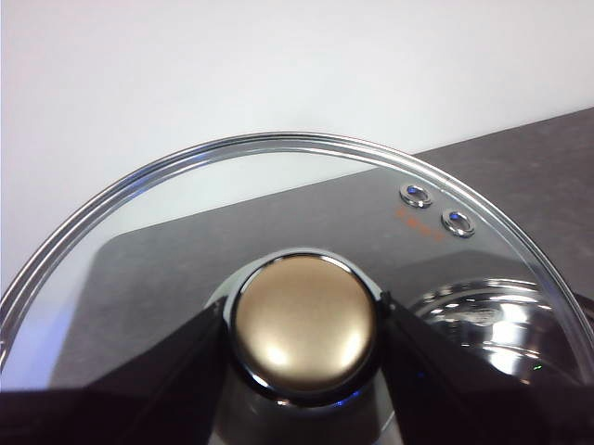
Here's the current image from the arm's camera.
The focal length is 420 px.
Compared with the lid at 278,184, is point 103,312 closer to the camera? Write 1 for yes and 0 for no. 1
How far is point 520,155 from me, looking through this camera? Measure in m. 0.82 m
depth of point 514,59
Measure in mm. 809 mm
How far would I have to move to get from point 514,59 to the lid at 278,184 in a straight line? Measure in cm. 51 cm
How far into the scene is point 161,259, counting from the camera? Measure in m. 0.78 m
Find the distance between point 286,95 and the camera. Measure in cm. 76 cm
